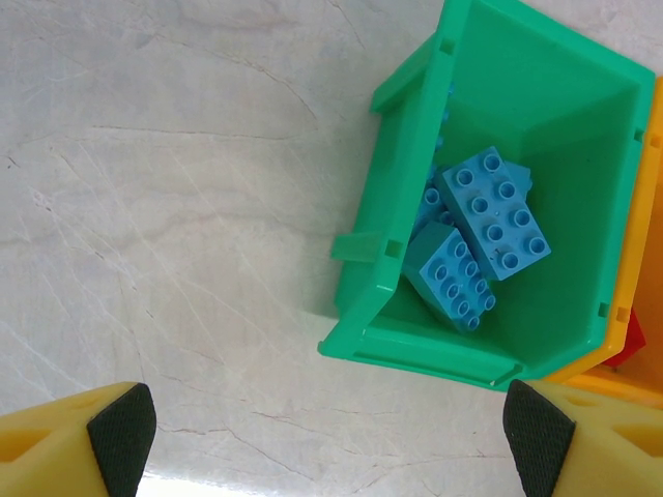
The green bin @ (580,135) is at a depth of twenty-three centimetres.
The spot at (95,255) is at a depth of twenty-one centimetres.
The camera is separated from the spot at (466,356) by twenty-one centimetres.
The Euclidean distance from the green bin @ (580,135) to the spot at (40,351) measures thirty-one centimetres.
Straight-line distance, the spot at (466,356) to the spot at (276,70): nineteen centimetres.
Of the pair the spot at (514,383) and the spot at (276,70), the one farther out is the spot at (276,70).
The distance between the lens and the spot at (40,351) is twenty centimetres.
